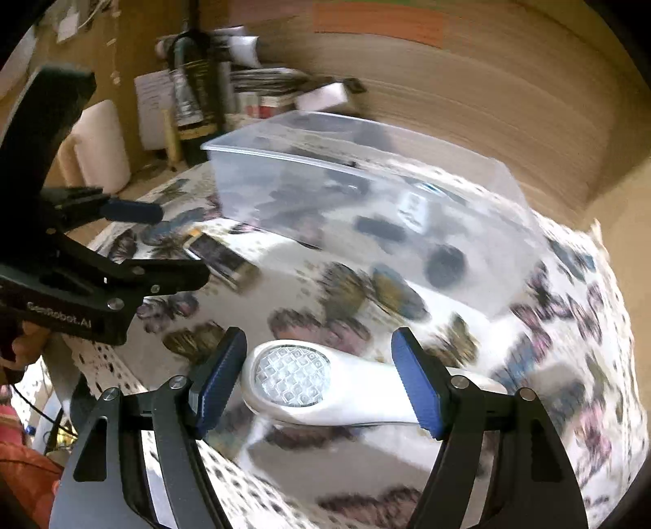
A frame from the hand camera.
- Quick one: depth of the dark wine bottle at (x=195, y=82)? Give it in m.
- 0.226 m or so.
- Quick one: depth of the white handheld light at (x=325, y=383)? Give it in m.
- 0.097 m or so.
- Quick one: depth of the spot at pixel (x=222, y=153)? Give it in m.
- 0.167 m or so.
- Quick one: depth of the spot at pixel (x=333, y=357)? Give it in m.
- 0.104 m or so.
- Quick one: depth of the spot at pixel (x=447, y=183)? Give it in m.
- 0.290 m or so.
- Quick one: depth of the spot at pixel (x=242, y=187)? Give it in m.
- 0.185 m or so.
